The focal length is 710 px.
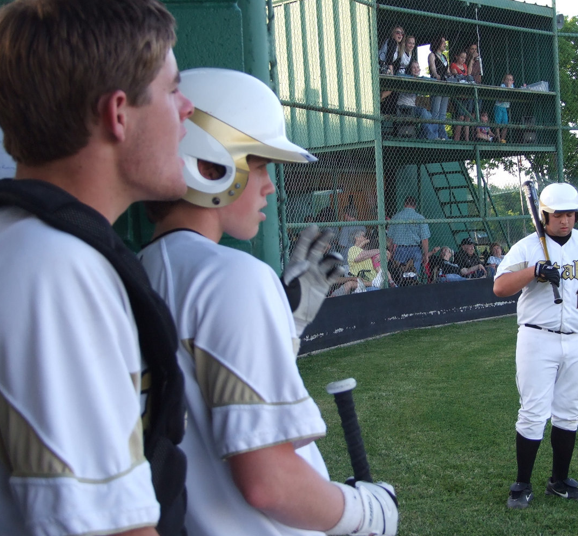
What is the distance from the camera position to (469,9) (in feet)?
55.5

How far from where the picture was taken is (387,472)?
530cm

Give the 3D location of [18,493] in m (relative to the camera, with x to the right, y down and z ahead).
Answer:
(-0.37, 0.31, 0.98)

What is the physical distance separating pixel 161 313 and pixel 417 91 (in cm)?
1427

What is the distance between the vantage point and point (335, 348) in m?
10.8

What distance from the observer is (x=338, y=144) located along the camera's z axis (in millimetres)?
14359

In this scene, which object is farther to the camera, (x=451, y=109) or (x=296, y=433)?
(x=451, y=109)

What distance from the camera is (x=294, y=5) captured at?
14215 millimetres

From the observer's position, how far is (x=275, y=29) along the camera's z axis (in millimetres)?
14595

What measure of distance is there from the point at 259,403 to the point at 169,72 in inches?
24.3

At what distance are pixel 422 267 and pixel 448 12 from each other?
7.30m

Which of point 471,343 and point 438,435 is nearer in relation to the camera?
point 438,435

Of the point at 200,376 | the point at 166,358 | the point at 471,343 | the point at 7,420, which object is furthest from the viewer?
the point at 471,343

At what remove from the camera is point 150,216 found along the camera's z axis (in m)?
1.77

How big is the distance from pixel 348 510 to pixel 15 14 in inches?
44.6

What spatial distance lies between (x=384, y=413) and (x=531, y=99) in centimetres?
1253

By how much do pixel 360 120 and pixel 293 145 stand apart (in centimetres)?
1237

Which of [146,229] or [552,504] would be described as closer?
[146,229]

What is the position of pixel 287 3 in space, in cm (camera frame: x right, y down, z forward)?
(-4, -533, 1441)

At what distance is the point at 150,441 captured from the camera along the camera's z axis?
46.6 inches

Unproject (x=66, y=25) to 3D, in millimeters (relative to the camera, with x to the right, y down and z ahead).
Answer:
(-335, -365, 1079)

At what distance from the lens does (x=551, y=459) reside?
5.60 metres

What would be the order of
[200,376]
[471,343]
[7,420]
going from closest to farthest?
[7,420] → [200,376] → [471,343]
